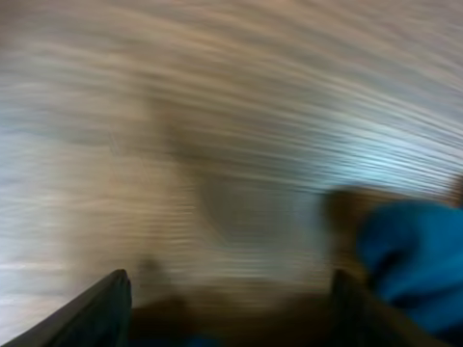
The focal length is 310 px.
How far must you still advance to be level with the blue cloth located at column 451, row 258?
about 0.038 m

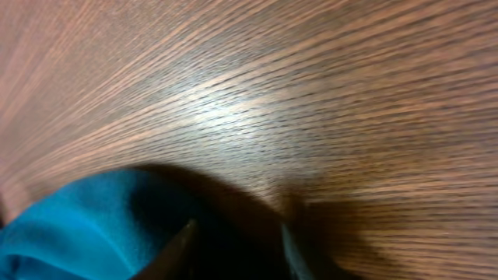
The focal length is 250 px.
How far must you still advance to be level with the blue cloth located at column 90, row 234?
about 0.029 m

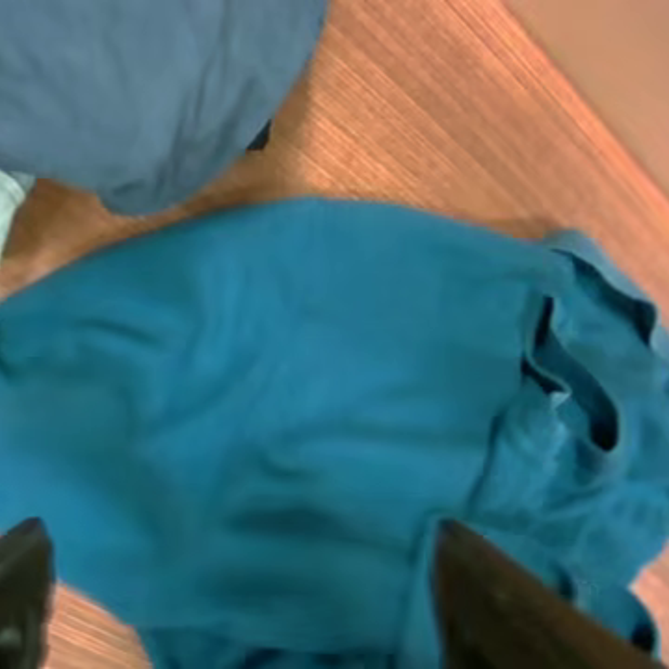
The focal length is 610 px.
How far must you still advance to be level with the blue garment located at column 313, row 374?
about 0.218 m

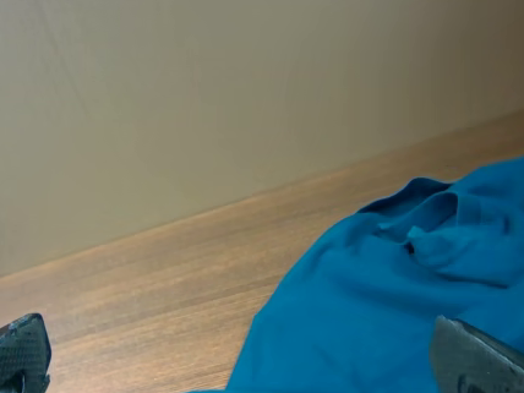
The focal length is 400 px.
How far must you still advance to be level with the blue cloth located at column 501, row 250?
about 0.191 m

